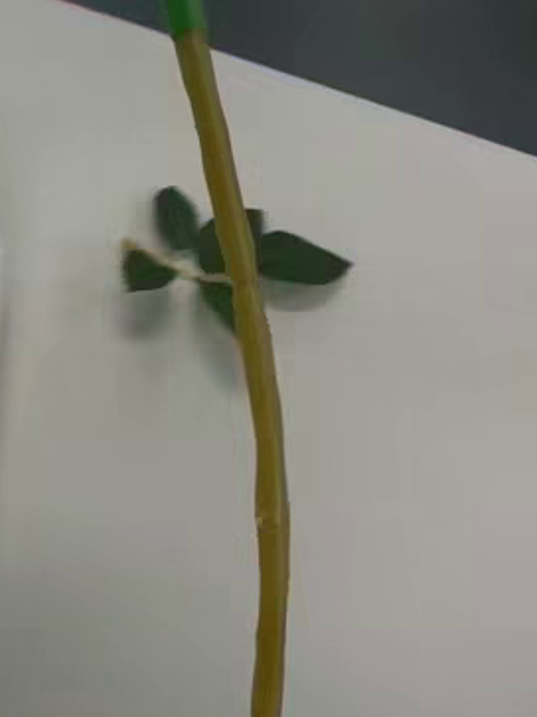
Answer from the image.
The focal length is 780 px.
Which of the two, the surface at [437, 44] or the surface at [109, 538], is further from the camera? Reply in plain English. The surface at [437, 44] is the more distant one.
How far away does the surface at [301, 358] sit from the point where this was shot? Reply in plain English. 44 centimeters.
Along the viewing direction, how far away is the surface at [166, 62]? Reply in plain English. Close to 48 centimeters.
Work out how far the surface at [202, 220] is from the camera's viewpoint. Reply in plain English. 45 centimeters.
